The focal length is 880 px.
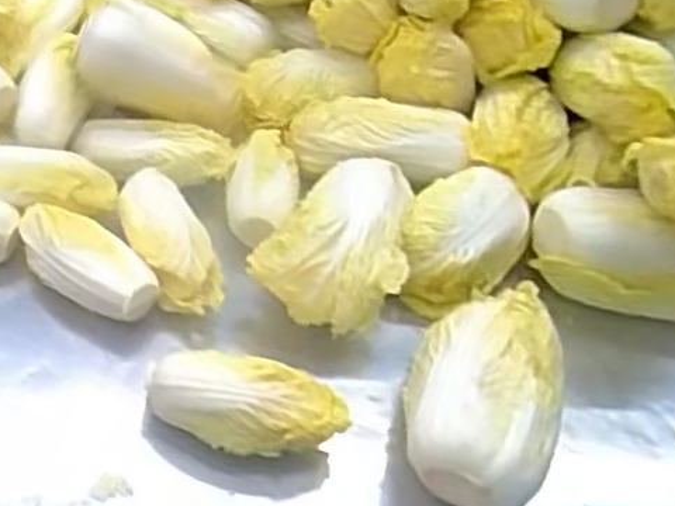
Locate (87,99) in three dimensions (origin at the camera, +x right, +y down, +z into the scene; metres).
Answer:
(-0.195, -0.121, 0.660)

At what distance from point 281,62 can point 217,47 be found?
0.204 feet

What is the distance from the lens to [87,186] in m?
0.609

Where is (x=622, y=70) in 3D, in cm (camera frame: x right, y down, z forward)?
(18.7, -12.8, 66.1)

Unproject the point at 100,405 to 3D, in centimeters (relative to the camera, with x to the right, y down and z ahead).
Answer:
(-14.7, 9.4, 53.2)

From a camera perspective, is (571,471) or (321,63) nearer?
(571,471)

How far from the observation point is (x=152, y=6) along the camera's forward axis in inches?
29.86

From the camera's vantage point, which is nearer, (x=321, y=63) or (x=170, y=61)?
(x=170, y=61)

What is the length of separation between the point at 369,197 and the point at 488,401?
18.2 centimetres

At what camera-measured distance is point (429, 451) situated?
0.511 m

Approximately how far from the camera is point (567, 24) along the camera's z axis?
2.367ft

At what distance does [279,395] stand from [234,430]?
3.2cm

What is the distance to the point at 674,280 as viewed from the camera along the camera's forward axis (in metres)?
0.677

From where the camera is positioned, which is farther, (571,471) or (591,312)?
(591,312)

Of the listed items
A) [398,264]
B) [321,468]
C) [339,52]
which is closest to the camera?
[321,468]

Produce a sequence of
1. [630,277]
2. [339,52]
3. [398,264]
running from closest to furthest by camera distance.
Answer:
[398,264] < [630,277] < [339,52]

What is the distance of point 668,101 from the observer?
25.12 inches

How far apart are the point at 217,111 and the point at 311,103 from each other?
0.073 meters

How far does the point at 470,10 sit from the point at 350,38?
0.092m

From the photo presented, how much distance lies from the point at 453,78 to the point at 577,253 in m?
0.158

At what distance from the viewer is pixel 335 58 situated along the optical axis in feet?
2.393

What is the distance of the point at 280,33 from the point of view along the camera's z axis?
782mm

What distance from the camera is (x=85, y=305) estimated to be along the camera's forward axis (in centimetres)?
56.2
